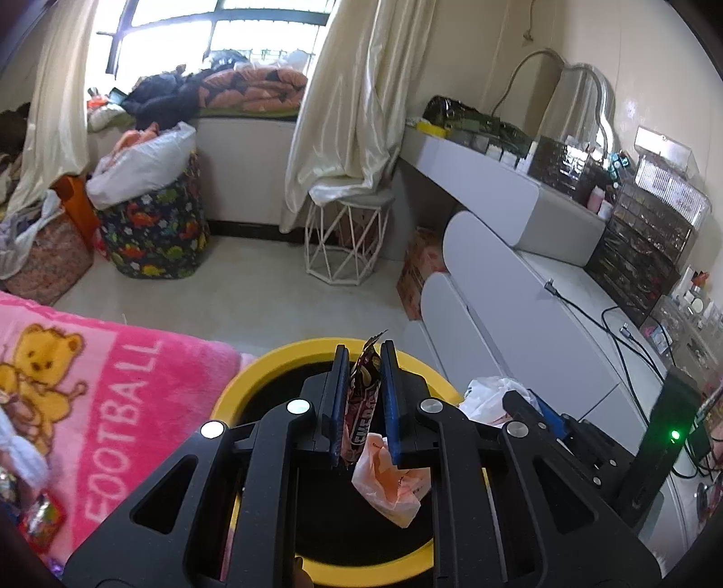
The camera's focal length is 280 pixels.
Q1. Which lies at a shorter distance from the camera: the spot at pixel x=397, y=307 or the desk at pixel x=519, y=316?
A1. The desk at pixel x=519, y=316.

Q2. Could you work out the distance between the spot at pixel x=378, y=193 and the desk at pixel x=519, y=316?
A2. 79.9cm.

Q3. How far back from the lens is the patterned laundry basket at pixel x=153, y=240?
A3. 85.2cm.

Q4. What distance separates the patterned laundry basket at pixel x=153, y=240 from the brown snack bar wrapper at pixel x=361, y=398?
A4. 112.3cm.

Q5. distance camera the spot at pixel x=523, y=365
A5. 43.6cm.

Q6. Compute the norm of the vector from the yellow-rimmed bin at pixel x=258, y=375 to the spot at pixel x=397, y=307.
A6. 103.0cm.

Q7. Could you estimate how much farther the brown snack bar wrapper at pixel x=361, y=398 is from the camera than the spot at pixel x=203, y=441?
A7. 5.0cm.

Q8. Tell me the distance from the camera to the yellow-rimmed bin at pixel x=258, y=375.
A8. 26.2cm.

